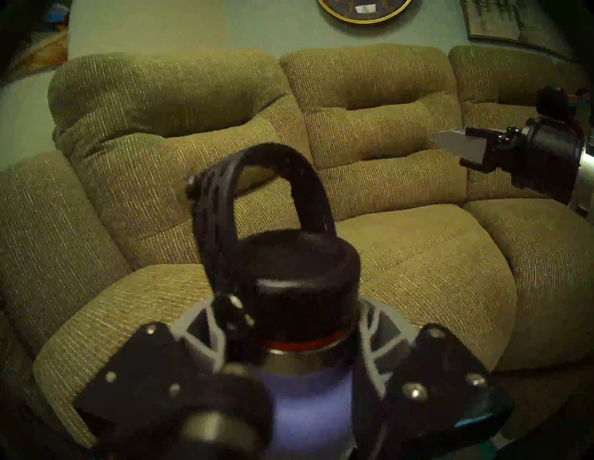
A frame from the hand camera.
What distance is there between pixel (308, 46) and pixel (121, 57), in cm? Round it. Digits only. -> 118
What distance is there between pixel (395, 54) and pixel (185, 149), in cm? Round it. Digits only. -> 85
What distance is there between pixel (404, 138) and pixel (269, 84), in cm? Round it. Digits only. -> 53
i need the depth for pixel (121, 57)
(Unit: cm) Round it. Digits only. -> 41
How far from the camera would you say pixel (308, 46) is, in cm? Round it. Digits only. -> 123
